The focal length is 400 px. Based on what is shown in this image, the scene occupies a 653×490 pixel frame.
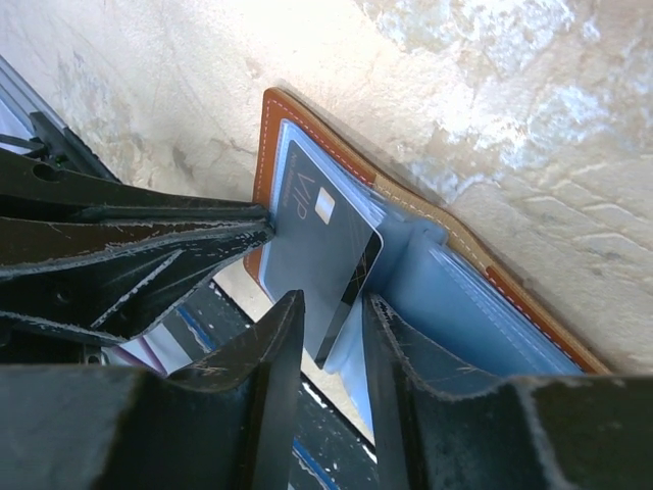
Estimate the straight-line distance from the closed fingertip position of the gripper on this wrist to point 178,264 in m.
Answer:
0.064

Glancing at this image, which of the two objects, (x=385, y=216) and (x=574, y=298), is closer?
(x=574, y=298)

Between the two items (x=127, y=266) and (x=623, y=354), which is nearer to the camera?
(x=623, y=354)

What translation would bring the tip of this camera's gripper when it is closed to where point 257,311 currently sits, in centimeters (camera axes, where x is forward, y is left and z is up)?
(8.2, 4.3, -1.7)

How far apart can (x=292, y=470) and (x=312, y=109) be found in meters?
0.233

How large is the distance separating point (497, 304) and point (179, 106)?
0.181m

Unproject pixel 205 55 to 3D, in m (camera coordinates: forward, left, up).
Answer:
(0.172, 0.056, 0.085)

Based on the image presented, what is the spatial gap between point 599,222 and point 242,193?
149 mm

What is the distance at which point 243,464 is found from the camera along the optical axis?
62 millimetres

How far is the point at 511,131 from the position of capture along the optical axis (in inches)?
3.81

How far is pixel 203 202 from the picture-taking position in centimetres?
15.8

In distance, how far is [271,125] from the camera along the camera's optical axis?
5.93 inches

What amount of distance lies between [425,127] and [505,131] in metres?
0.023

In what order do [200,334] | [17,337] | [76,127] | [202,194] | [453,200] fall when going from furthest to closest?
[76,127]
[200,334]
[202,194]
[17,337]
[453,200]

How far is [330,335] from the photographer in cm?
16.7

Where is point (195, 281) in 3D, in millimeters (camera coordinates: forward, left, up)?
(172, 60, -13)

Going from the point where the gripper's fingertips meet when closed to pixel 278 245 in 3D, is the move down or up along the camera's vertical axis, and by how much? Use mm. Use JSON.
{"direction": "up", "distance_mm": 20}

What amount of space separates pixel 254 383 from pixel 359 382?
10.7 cm

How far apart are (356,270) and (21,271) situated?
10.1 cm

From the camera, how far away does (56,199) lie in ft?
0.432

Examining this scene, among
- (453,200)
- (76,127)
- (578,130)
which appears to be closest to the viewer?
(578,130)

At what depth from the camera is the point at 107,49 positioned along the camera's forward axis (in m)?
0.240

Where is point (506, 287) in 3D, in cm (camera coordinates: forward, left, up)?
(10.5, -4.5, -1.0)

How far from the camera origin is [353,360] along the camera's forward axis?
6.61 inches

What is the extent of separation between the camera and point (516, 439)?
0.031 meters

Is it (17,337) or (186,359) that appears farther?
(186,359)

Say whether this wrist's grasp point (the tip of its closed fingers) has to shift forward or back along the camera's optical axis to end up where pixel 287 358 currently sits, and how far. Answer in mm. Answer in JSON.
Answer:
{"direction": "back", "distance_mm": 54}
